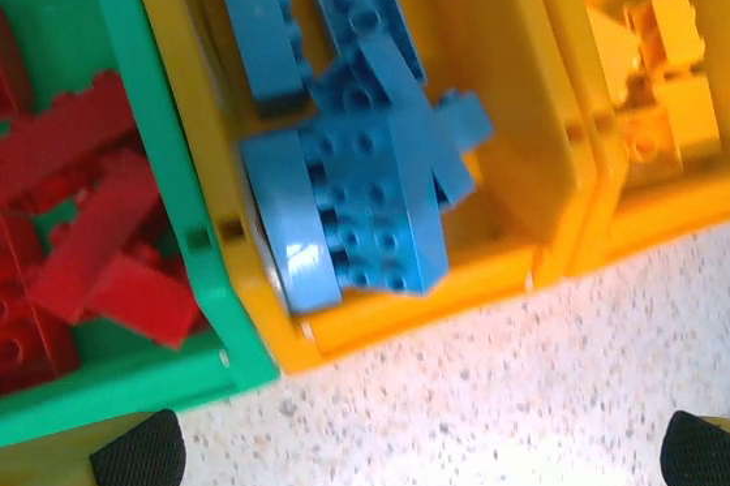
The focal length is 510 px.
(1) To keep a napkin apart from the green plastic bin at x=71, y=1, which side of the photo, left or right, should it be placed on? Return JSON.
Solution: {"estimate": "right"}
(2) Drag the yellow plastic bin at x=476, y=13 horizontally toward the nearest side edge of the frame. Which of its sides is at the back, right or left? Return JSON.
Solution: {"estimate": "left"}
(3) Bucketing x into two bins where bin 0 is the left half, which does the part of the yellow plastic bin at x=476, y=13 fall in, column 0 or column 1? Return JSON.
Solution: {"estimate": "column 1"}
